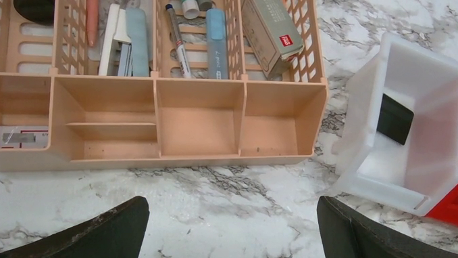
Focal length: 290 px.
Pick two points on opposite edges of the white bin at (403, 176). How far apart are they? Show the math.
Real span ≈ 18.1 cm
Opposite edges: (388, 205), (422, 48)
Apparent span = √((422 - 388)² + (205 - 48)²) = 161 px
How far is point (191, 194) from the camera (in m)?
0.327
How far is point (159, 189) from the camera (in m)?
0.321
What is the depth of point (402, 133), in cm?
38.1
